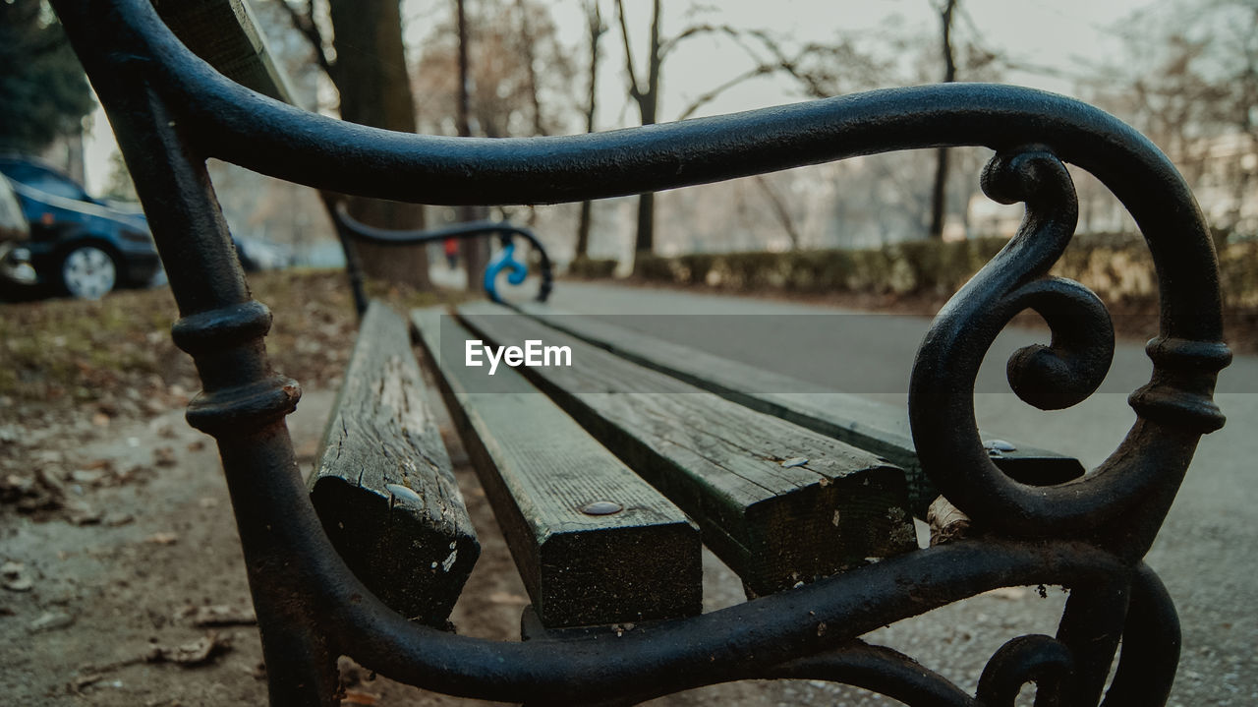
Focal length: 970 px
teleop here, will the black metal bench leg at (221, 357) fit between the pads at 70 mm open?
yes
Of the fallen leaf at (190, 651) and the metal scroll detail at (1046, 381), which has the smaller depth?
the metal scroll detail
